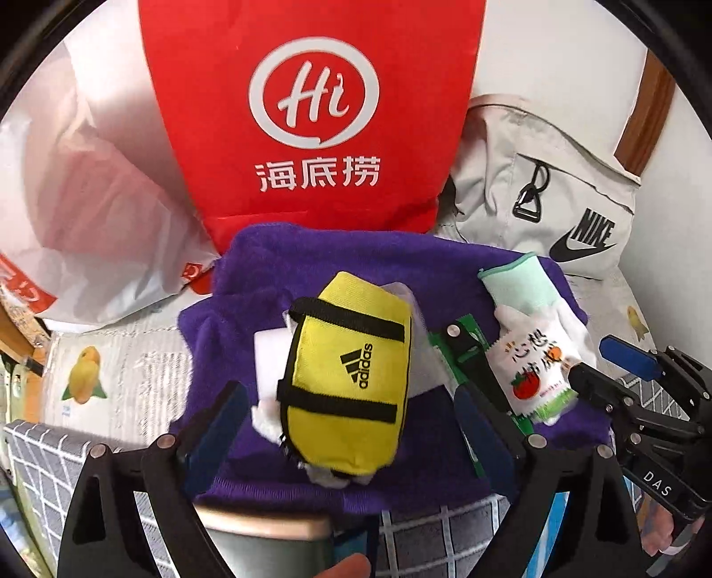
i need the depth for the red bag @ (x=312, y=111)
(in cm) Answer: 14.6
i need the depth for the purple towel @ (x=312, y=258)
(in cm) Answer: 23.3
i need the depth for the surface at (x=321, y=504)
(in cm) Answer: 12.0
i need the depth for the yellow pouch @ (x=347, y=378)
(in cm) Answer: 14.1
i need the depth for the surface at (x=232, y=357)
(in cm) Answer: 18.0
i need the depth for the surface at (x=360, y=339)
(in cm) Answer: 15.0
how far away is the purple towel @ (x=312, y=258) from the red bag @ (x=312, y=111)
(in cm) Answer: 12.4
